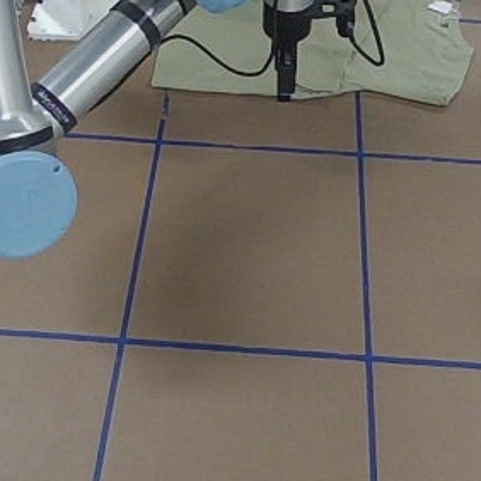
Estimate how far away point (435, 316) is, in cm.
104.6
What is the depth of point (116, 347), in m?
1.01
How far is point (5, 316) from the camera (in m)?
1.04
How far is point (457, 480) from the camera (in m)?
0.90
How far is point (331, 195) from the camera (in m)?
1.18
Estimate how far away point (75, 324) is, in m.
1.03
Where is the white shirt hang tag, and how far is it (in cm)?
(439, 5), 147.3 cm
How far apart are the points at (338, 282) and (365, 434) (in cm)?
24.5
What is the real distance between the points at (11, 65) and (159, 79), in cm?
70.7
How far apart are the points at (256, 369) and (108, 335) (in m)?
0.25
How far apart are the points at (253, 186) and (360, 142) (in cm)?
23.8
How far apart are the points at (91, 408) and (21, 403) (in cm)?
10.8
